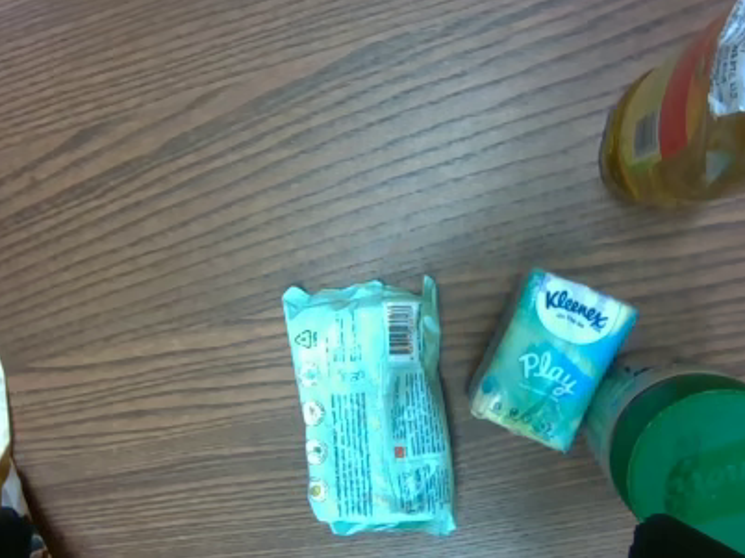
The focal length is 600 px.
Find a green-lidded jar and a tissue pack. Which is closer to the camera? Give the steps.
Green-lidded jar: at (712, 462), depth ~ 21.3 cm
Tissue pack: at (551, 362), depth ~ 27.1 cm
Comparison: 21.3 < 27.1
Closer to the camera: green-lidded jar
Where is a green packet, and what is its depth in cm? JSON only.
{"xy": [369, 408], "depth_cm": 29.3}
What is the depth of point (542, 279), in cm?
26.9
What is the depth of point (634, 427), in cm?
22.3
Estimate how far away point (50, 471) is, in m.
0.355
